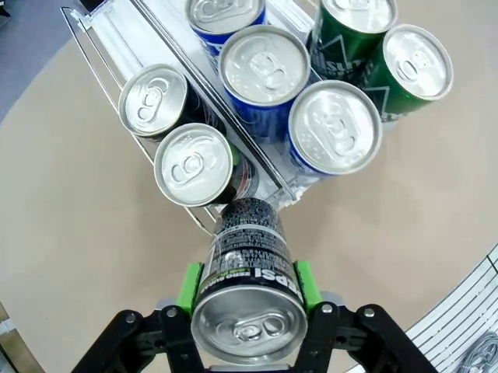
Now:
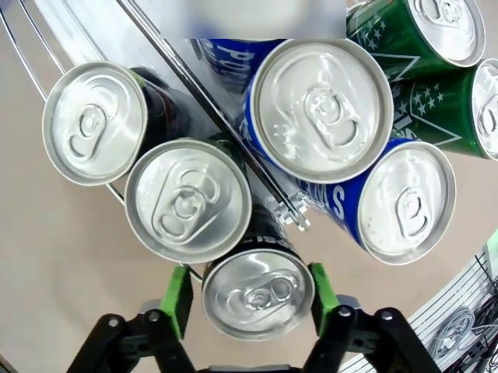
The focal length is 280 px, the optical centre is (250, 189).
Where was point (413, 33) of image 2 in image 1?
[331, 20]
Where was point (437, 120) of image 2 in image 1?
[375, 84]
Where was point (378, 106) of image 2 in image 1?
[301, 63]
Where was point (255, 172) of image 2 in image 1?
[259, 160]
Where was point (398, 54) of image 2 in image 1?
[333, 40]
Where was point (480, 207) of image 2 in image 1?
[484, 204]
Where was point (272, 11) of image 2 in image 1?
[236, 20]
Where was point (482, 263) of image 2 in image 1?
out of view
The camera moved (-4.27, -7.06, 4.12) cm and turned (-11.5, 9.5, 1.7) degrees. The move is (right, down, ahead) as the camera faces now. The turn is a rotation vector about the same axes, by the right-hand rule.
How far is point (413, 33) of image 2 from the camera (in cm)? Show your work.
Same point in image 1: (331, 20)
Lens distortion: too large to triangulate
Estimated depth ≈ 8.8 cm
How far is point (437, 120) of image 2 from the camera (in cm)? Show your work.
Same point in image 1: (375, 84)
Lens distortion: too large to triangulate
Estimated depth ≈ 12.0 cm
